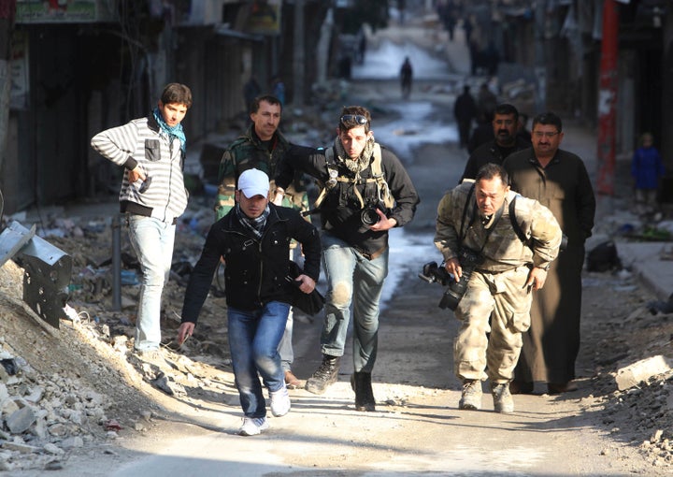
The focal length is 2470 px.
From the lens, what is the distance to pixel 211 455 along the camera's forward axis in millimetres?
13141

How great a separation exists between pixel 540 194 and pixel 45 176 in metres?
20.7

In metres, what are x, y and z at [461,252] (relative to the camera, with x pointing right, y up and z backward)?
(0.80, -0.09, -15.77)

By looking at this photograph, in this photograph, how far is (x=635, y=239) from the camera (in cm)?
3378

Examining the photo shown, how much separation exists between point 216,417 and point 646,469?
11.9 feet

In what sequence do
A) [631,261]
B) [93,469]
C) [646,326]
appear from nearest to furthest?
[93,469] → [646,326] → [631,261]

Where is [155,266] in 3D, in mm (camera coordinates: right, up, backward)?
(-1217, -185, -16641)

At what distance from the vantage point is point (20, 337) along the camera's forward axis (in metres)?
15.0

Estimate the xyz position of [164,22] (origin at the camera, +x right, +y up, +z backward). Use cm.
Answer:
(-268, 334, -3841)

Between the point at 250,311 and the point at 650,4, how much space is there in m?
27.6

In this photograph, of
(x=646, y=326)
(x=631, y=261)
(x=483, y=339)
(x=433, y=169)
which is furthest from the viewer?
(x=433, y=169)

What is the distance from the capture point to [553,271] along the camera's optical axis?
17.8m

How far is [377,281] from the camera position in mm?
15867

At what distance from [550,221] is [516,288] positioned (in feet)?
1.91

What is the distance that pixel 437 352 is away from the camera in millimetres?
20906

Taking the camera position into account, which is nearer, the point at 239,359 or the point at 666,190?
the point at 239,359

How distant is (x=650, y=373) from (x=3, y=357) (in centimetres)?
464

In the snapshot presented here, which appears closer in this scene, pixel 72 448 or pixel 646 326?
pixel 72 448

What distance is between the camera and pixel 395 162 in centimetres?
1569

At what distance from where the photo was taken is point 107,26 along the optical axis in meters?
38.3

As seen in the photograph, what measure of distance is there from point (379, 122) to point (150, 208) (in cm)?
6308

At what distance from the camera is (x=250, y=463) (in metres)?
12.8

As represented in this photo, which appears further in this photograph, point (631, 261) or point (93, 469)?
point (631, 261)
